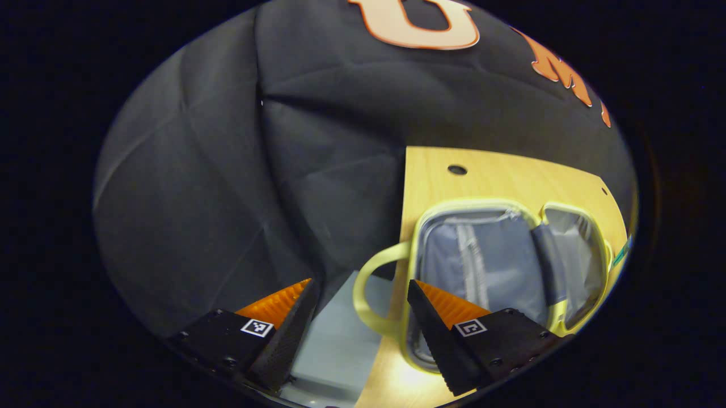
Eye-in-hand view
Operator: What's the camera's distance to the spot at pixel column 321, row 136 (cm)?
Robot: 49.7
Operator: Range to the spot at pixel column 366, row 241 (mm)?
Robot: 674
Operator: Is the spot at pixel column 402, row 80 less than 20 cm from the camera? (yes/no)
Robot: no
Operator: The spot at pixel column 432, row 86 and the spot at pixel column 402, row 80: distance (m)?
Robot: 0.081
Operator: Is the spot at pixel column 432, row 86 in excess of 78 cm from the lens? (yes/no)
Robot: no
